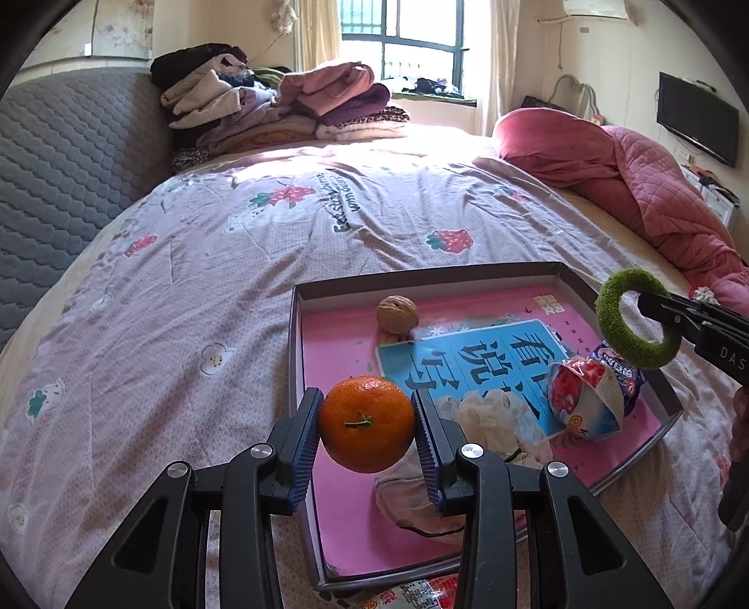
(1) Sweeping your eyes left to right across the picture, which one do you see second, the blue booklet or the red-and-white snack packet at (584, 402)?
Solution: the red-and-white snack packet
(2) Which statement about distance from the camera is true: the blue booklet is nearer or the red-and-white snack packet at (584, 402) is nearer?
Solution: the red-and-white snack packet is nearer
(3) If the photo is flipped horizontally, on which side of the red-and-white snack packet at (584, 402) would the blue booklet appear: right or left?
Solution: right
(4) Turn the image a quarter turn anticlockwise: which of the orange mandarin at (366, 423) or the walnut is then nearer the left-hand edge?
Solution: the walnut
(5) Subtracting the camera distance of the red-and-white snack packet at (584, 402) from that of the blue booklet, is the result negative or positive?
Solution: positive
